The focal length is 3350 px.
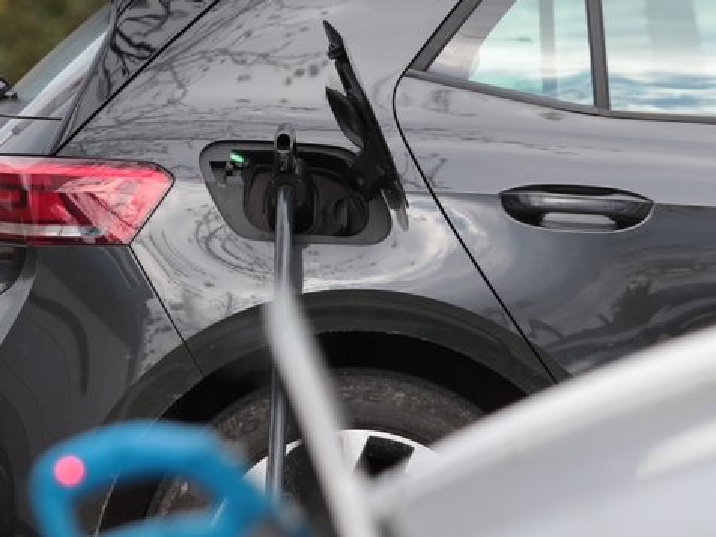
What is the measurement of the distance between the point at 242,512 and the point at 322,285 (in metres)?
3.42

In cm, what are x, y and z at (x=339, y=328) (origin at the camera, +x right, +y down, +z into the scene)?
(-3, 10, 577)

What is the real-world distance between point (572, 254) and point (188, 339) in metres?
0.68

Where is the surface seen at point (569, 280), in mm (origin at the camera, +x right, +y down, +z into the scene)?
(362, 21, 5743)

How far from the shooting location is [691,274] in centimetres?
572

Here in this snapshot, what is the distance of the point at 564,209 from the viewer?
577 centimetres

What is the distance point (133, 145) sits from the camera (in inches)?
231

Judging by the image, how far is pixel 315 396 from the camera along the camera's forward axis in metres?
2.33

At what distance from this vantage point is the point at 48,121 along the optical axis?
601 centimetres

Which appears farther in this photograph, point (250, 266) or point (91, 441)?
point (250, 266)

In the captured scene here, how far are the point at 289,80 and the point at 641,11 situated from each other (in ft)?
2.22

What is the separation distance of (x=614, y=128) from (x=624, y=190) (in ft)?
0.47

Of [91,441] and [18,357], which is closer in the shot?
[91,441]

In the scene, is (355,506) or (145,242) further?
(145,242)

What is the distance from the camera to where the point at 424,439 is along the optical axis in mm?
5879

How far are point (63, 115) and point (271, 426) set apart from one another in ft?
2.70

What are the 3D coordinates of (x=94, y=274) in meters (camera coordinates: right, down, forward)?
(-0.46, 0.01, 5.84)

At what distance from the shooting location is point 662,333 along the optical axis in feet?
18.8

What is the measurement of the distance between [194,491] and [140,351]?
0.27 meters

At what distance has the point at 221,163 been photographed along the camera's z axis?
5.87 m

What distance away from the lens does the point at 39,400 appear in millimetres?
5892
